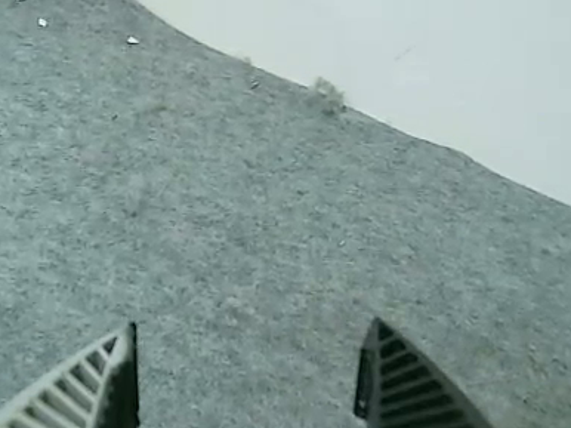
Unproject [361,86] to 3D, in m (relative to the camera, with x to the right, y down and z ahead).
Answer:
(0.047, -0.079, 0.429)

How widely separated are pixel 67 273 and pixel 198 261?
0.057m

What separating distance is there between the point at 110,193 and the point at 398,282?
14.0 centimetres

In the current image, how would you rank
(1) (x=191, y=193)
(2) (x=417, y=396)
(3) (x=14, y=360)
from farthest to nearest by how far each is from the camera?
(1) (x=191, y=193) → (3) (x=14, y=360) → (2) (x=417, y=396)

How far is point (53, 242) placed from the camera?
0.904ft

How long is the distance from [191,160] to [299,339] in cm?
12.0

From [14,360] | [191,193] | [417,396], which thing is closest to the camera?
[417,396]

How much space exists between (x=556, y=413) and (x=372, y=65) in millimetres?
232

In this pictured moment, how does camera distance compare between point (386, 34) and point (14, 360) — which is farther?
point (386, 34)

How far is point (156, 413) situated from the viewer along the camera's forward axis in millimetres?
226

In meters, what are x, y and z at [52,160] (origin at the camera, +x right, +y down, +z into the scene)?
(-0.113, -0.026, 0.316)

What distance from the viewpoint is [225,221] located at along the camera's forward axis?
1.028 ft

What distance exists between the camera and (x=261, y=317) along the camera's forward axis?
273mm

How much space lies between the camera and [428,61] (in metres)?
0.409

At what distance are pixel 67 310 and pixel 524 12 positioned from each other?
0.288m

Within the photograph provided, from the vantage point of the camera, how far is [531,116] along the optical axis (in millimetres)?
402

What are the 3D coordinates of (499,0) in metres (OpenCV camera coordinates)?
(0.115, -0.115, 0.384)

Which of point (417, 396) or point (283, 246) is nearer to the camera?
point (417, 396)

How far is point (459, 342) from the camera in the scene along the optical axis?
0.953 feet

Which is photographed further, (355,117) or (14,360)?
(355,117)

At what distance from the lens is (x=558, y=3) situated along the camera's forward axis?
14.75 inches

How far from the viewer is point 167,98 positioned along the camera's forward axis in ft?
1.255

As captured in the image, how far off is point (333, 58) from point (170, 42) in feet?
0.347
